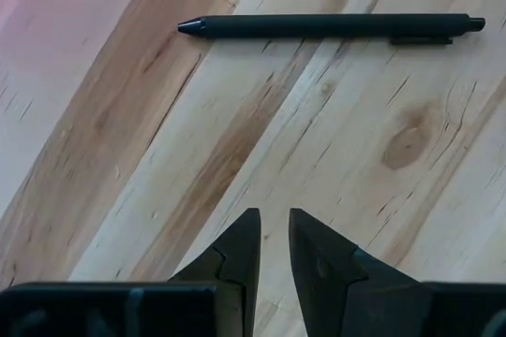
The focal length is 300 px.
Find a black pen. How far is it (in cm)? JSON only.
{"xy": [334, 26], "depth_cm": 14.3}
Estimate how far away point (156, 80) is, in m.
0.149
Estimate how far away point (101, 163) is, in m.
0.152
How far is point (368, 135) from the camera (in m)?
0.154
